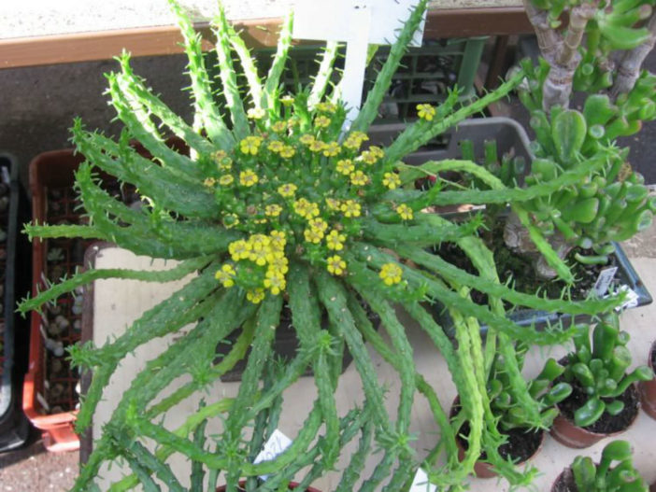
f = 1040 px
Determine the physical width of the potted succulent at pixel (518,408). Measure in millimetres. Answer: 81 millimetres
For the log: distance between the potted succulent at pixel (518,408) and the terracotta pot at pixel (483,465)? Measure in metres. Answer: 0.072 metres
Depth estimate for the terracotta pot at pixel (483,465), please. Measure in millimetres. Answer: 883 millimetres
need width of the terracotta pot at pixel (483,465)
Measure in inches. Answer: 2.8 inches
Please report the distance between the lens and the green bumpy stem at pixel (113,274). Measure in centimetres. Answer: 83.5 centimetres
